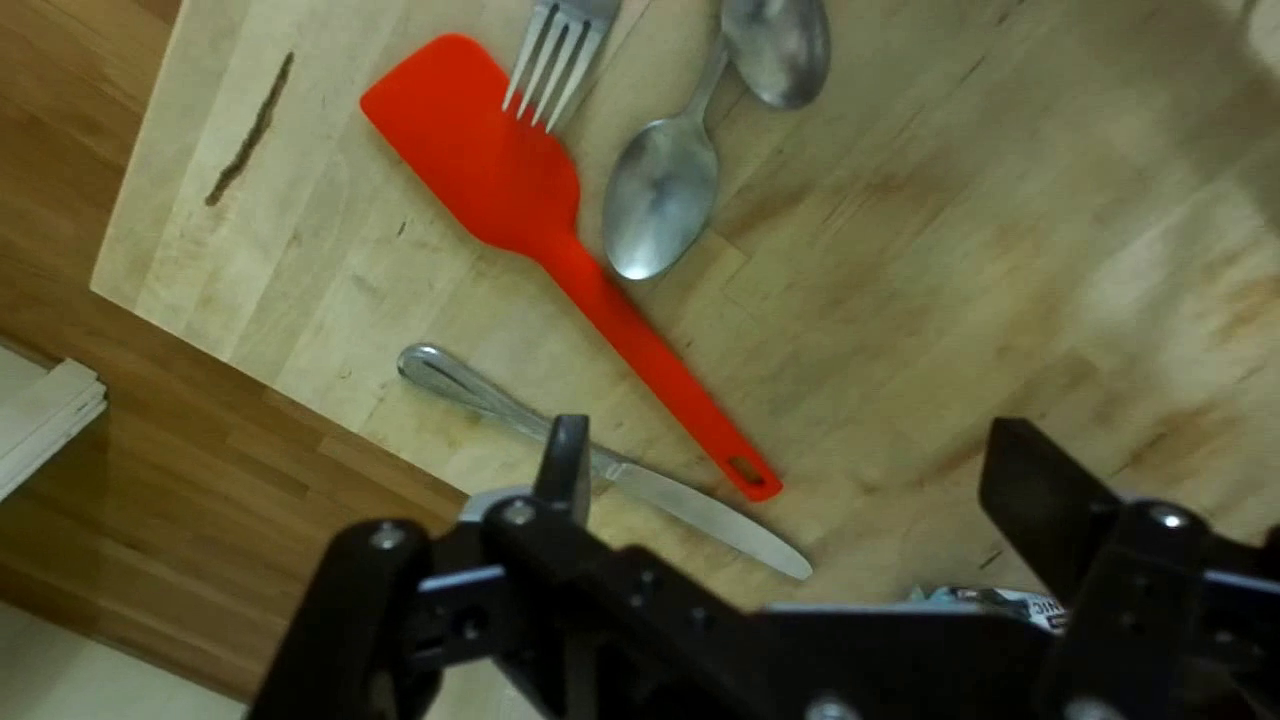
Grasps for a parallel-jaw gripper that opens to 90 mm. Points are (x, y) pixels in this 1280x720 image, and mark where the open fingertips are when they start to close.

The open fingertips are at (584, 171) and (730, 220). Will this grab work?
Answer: Yes

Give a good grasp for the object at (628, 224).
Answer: [[594, 143], [732, 214]]

